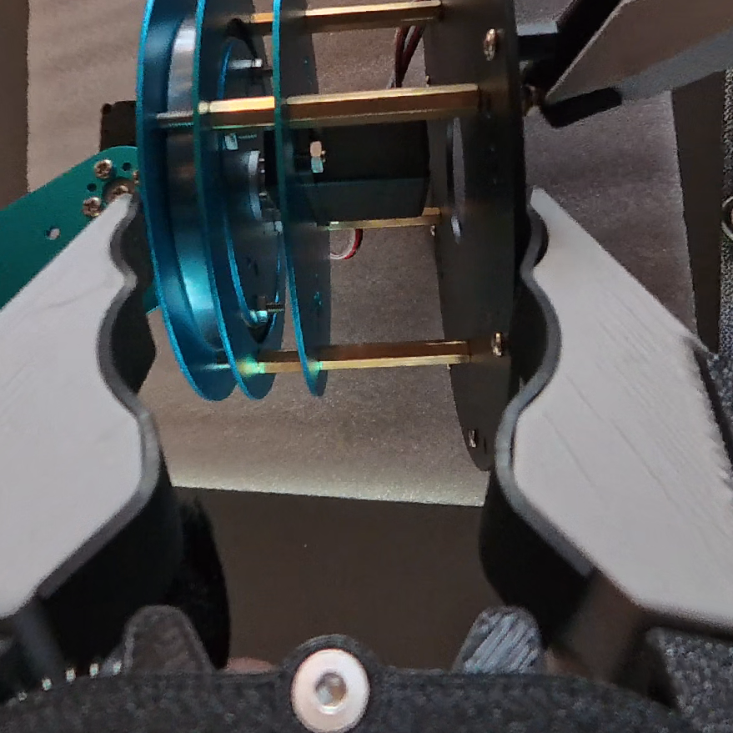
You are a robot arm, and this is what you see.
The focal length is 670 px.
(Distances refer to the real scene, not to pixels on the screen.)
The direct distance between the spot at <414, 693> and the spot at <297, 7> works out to 15.4 cm.
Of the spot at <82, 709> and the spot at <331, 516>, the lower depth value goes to the spot at <82, 709>.
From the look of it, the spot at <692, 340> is 9.5 cm from the camera.
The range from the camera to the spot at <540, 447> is 8.0 cm.
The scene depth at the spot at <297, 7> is 15.6 cm.
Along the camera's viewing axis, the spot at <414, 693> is 5.7 cm out.
